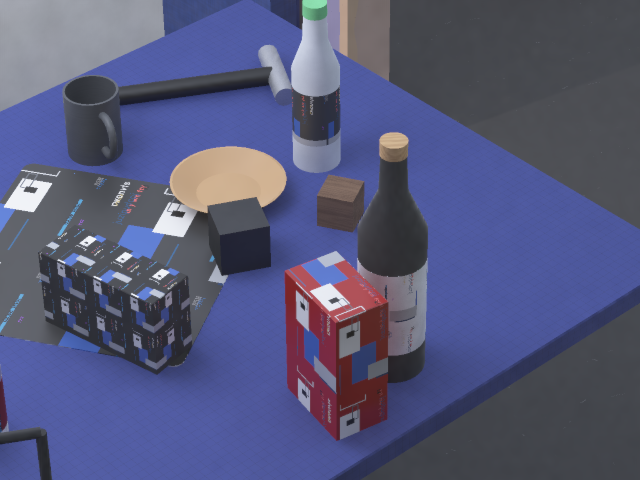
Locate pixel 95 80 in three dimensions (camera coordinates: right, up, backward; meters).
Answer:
(-0.284, 0.202, -2.769)

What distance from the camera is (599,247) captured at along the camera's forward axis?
2.624 meters

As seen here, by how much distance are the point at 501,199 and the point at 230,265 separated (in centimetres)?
36.1

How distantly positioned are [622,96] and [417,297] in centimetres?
199.2

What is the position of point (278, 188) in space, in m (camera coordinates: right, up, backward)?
(-0.051, 0.063, -2.692)

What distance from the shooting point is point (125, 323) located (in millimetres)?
2429

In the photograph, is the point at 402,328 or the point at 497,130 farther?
the point at 497,130

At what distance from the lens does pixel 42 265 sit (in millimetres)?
2467

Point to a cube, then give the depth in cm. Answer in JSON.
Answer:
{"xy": [239, 236], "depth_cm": 255.7}

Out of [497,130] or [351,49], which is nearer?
[351,49]

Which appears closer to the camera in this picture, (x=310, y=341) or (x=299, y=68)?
(x=310, y=341)

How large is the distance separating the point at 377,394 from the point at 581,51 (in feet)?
7.133

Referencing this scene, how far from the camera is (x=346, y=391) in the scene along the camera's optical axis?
7.614ft

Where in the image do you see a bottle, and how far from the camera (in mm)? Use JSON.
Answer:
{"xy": [397, 258], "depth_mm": 2325}

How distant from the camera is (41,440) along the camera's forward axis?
212.0cm

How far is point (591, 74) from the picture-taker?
170.70 inches

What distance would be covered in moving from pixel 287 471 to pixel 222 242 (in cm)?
34.8

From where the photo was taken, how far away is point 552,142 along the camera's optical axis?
415.0cm

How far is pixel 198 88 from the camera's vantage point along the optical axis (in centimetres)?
287.8
